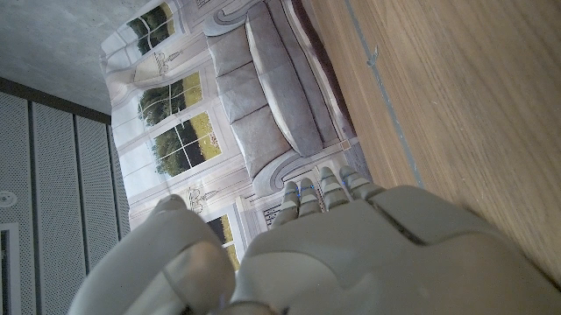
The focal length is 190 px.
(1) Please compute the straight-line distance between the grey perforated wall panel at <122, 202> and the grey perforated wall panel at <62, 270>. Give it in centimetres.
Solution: 42.5
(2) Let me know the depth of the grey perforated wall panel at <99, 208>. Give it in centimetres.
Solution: 120.5
